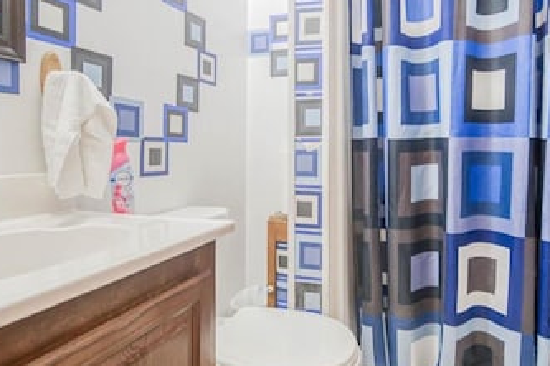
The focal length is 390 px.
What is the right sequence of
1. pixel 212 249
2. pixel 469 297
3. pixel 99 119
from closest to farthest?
1. pixel 212 249
2. pixel 99 119
3. pixel 469 297

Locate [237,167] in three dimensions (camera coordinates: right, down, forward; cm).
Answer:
(-15, -8, 170)

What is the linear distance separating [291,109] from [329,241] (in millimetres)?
492

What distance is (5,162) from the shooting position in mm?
879

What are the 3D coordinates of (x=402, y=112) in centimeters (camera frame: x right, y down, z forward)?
(47, -26, 135)

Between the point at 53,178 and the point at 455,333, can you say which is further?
the point at 455,333

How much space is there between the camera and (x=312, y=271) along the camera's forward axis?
143 cm

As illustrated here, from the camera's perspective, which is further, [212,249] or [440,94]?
[440,94]

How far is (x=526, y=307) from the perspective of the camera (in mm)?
1244

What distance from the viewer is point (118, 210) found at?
1103 millimetres

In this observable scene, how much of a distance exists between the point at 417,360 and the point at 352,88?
1045mm

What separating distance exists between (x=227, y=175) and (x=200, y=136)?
227 mm

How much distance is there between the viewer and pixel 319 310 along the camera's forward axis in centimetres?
144

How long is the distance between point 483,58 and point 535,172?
42cm

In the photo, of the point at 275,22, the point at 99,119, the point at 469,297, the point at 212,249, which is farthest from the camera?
the point at 275,22

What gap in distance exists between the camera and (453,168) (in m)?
1.29

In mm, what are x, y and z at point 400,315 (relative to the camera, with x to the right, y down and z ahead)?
(472, 482, 1431)

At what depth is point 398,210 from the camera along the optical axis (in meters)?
1.38

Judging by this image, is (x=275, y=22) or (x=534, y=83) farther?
(x=275, y=22)

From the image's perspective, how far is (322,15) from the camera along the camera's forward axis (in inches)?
52.0

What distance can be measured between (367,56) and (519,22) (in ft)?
1.68

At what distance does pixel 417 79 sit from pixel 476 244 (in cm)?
63

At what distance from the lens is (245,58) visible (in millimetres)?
1723
